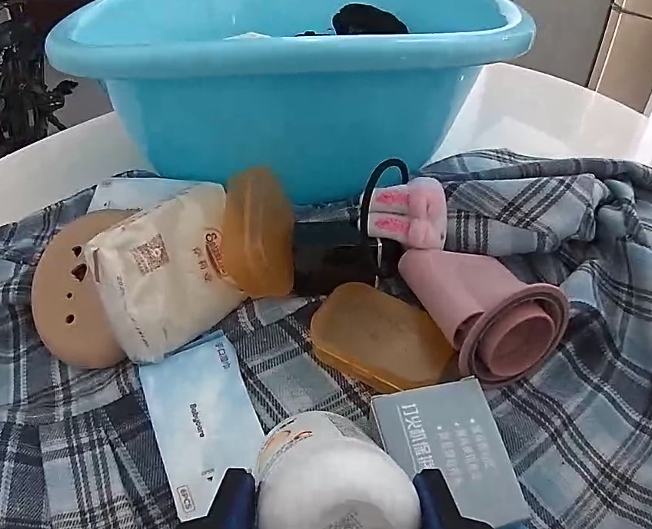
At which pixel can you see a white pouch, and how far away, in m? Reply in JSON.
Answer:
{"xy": [156, 286], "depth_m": 0.180}

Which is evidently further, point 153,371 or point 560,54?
point 560,54

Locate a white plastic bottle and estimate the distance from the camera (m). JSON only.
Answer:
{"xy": [338, 517], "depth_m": 0.091}

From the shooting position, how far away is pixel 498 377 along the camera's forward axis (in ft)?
0.639

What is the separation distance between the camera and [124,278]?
171 mm

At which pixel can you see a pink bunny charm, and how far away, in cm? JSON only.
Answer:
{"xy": [411, 213], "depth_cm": 21.9}

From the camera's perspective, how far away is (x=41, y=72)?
1518 mm

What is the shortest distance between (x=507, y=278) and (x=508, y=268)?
0.046 m

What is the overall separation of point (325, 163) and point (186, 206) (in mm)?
77

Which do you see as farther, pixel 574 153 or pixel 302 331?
pixel 574 153

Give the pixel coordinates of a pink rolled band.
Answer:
(496, 325)

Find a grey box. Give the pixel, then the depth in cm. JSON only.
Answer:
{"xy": [450, 447], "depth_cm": 16.2}

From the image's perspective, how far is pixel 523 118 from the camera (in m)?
0.406

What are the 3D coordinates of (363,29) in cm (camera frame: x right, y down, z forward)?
(2.8, -19.0, 34.3)

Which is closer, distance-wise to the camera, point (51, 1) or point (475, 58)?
point (475, 58)

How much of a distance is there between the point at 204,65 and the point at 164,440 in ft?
0.469

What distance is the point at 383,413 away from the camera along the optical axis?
0.569 ft

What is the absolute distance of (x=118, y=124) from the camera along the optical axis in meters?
0.384

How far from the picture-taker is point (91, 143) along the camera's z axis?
1.187ft

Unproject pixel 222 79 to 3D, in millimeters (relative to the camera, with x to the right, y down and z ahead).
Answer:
(-44, -82, 192)

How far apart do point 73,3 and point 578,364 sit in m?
4.185

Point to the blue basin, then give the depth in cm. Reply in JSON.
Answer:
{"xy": [287, 94], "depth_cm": 19.8}

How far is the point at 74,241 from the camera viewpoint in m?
0.219
